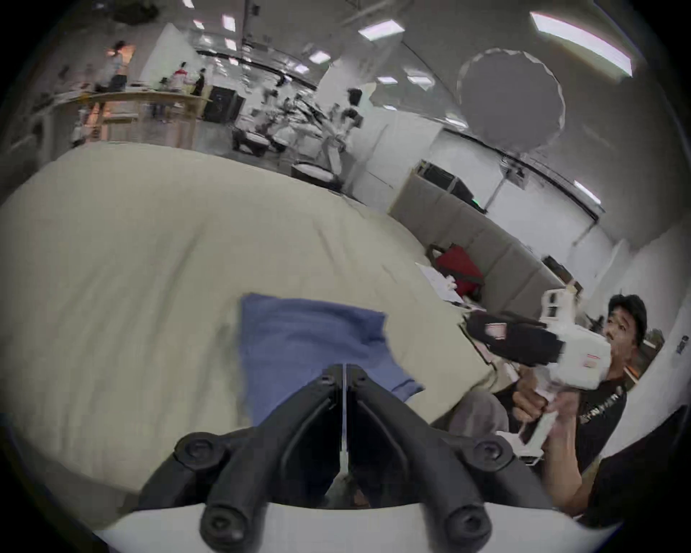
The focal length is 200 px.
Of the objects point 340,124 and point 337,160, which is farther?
point 337,160

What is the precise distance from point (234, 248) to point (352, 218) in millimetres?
604

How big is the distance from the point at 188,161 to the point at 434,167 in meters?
4.662

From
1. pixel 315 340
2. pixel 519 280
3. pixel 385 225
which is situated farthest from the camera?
pixel 385 225

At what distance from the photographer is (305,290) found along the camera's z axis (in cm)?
36.5

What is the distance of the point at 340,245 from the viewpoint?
58.4 cm

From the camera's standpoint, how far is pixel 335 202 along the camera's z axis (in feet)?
3.208

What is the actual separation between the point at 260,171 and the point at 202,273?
778 millimetres

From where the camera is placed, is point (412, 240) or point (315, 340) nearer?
point (315, 340)

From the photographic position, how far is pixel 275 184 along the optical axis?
30.23 inches

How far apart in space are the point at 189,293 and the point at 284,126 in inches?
197.21

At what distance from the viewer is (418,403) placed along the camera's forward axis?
28.1 centimetres

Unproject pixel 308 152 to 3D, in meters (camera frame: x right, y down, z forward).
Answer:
(-0.821, -2.782, 3.976)

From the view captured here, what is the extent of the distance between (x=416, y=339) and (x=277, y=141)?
487.0 cm

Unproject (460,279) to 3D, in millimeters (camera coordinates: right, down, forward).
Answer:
(479, 10, 773)

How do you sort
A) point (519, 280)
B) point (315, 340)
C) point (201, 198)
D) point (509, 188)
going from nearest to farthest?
point (315, 340), point (201, 198), point (519, 280), point (509, 188)

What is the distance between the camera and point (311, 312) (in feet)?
0.997

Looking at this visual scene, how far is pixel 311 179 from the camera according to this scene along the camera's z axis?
7.584 ft

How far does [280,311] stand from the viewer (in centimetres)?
28.2

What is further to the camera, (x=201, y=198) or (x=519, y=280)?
(x=519, y=280)

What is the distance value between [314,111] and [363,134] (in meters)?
1.762

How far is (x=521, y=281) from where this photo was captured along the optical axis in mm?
660

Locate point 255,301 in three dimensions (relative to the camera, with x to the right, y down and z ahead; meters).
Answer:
(-0.131, 0.035, 0.277)
